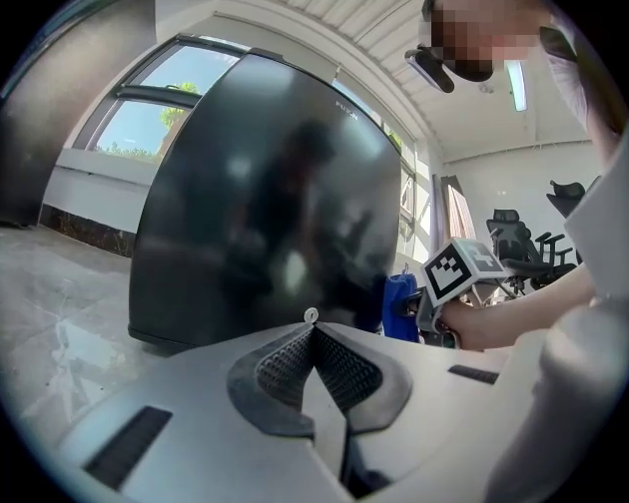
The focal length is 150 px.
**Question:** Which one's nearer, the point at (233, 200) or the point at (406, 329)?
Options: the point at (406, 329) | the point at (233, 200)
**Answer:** the point at (233, 200)

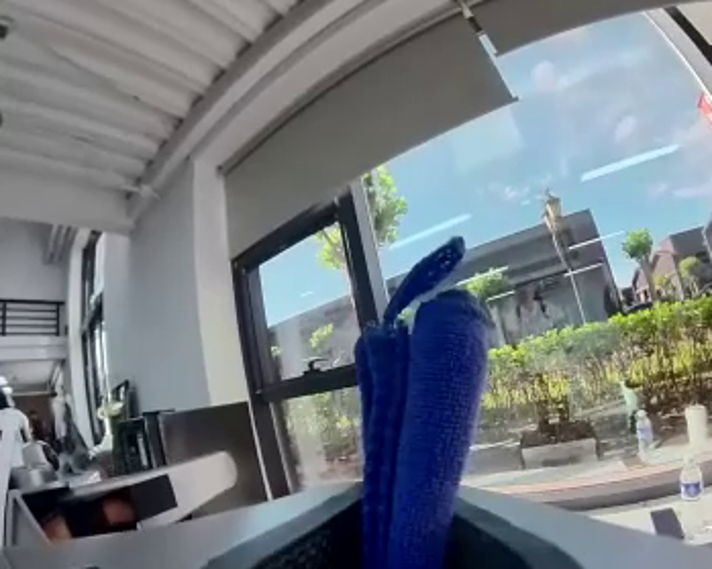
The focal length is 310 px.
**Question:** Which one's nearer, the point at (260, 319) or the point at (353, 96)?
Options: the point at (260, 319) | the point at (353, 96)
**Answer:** the point at (353, 96)

